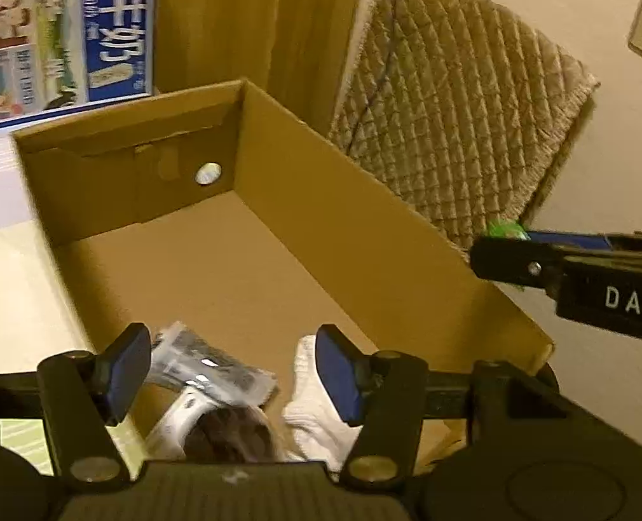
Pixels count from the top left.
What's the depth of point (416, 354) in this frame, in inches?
Estimated at 13.8 inches.
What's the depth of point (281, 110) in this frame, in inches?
Estimated at 14.5 inches.
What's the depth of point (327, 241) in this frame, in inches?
Estimated at 15.3 inches.
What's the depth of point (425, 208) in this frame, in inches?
Estimated at 31.5 inches.
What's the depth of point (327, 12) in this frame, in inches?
Estimated at 32.0 inches.
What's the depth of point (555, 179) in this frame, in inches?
Estimated at 27.1 inches.
